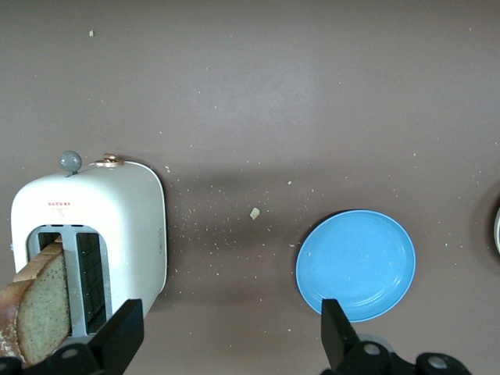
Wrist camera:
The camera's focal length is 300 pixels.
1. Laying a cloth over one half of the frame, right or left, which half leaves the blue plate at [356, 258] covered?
right
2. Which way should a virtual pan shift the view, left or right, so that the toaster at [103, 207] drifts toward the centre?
left
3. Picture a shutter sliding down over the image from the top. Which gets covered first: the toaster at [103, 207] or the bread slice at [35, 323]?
the toaster
